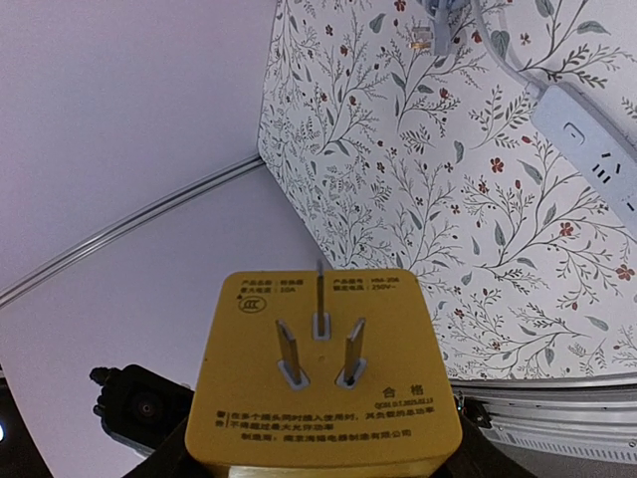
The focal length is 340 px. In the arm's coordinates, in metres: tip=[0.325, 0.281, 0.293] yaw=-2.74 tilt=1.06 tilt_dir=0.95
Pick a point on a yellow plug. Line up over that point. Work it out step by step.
Yellow plug: pixel (304, 395)
Where the gripper would land: (610, 152)
Gap right in the picture ≈ -0.001 m
Gap up in the picture ≈ 0.028 m, after correcting for the viewing angle (in raw pixels, the point is below the landing spot)
Picture right, in the arm's axes = (cos(yaw), sin(yaw)) = (cos(-2.74), sin(-2.74)) = (-0.920, -0.391)
Picture up, in the arm's axes = (-sin(yaw), cos(yaw)) = (0.391, -0.920)
Move = gap right × picture right + gap up × picture up = -0.001 × (-0.920, -0.391) + 0.028 × (0.391, -0.920) = (0.012, -0.025) m
New position = tip + move = (0.325, 0.281) + (0.012, -0.025) = (0.337, 0.256) m
Length of the move = √(0.012² + (-0.025)²) = 0.028 m
Lined up already (within 0.02 m)? 0.028 ≥ 0.02, so no
